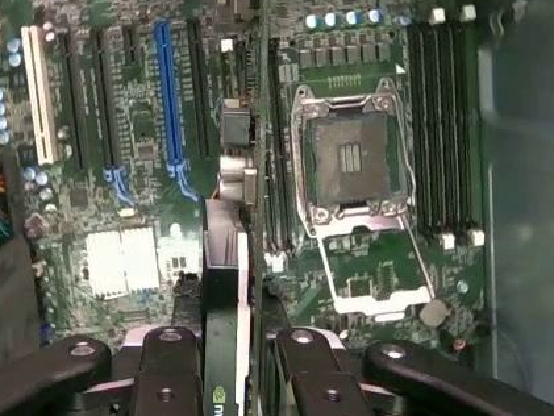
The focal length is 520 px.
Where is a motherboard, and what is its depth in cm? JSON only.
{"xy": [121, 83], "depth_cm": 33.7}
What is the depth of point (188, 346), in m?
0.10
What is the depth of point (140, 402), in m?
0.08
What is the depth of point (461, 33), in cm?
33.7
